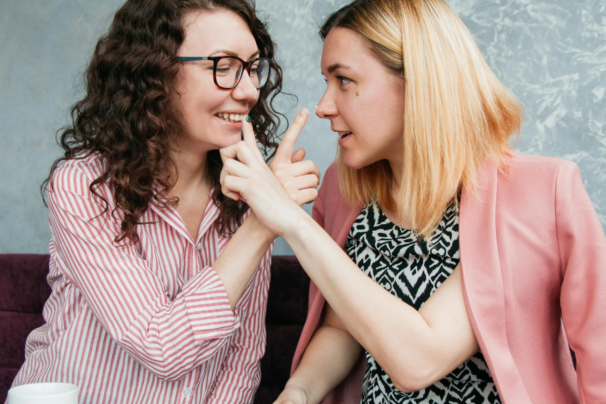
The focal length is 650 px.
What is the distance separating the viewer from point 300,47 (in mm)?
1898

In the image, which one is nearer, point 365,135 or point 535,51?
point 365,135

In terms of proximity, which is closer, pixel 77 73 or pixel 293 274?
pixel 293 274

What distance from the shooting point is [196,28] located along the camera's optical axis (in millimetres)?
1377

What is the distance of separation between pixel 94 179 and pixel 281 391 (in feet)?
2.48

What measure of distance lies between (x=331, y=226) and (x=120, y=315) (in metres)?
0.58

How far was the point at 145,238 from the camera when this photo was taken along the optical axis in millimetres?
1329

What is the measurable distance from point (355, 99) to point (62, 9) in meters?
1.27

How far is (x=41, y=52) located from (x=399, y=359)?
1.65 metres

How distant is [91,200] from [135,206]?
0.29ft

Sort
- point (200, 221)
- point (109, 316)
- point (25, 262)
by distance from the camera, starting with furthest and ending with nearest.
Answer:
point (25, 262)
point (200, 221)
point (109, 316)

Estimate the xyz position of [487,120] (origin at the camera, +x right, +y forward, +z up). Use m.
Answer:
(0.37, 1.31, 0.16)

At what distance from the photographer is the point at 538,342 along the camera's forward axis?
120cm

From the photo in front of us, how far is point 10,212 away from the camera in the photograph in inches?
85.5

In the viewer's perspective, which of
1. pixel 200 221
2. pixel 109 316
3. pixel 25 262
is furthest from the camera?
pixel 25 262

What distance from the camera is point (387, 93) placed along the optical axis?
4.28 feet

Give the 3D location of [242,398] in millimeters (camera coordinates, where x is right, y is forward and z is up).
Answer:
(-131, 1402, -427)

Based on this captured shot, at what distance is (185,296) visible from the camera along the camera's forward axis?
116 centimetres

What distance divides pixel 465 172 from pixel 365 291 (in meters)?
0.34

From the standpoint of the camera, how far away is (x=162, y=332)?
1.13 metres

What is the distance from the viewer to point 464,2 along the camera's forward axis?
5.71 feet

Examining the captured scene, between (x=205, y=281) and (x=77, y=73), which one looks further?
(x=77, y=73)

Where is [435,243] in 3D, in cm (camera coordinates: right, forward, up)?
(26, 129, -8)
